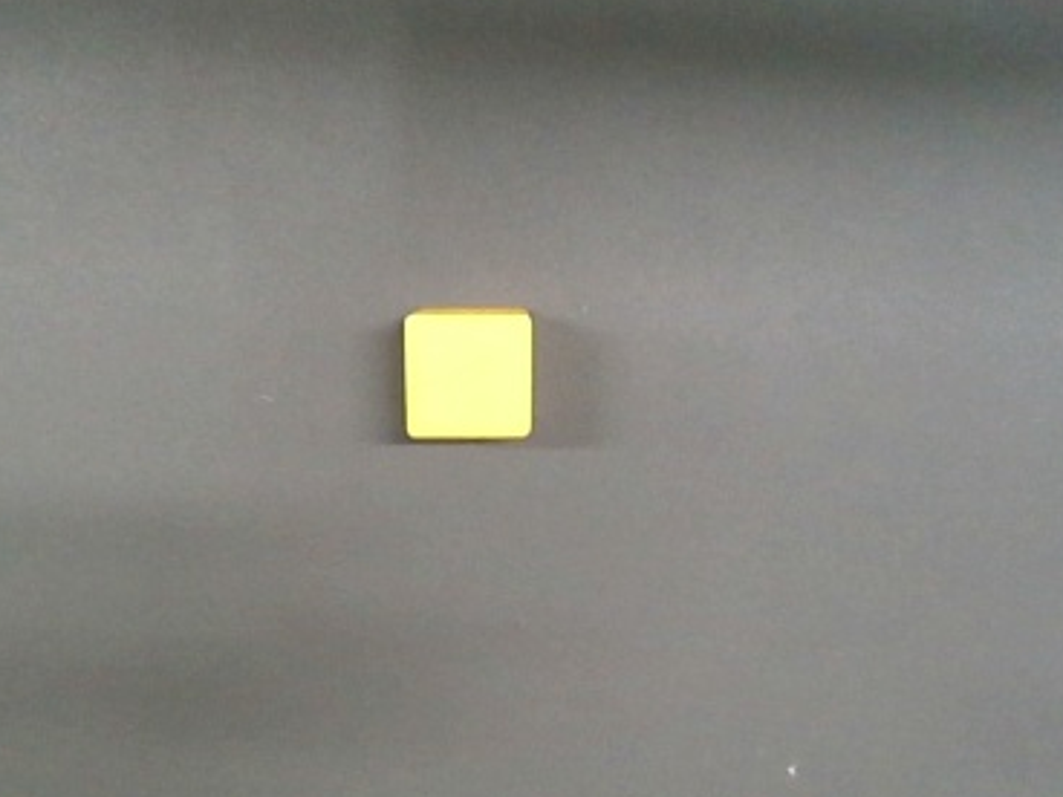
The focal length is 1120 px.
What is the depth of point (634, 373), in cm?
49.9
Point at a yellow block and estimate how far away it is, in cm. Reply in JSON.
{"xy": [466, 353], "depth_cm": 44.9}
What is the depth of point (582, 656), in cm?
52.2
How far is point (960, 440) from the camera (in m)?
0.502
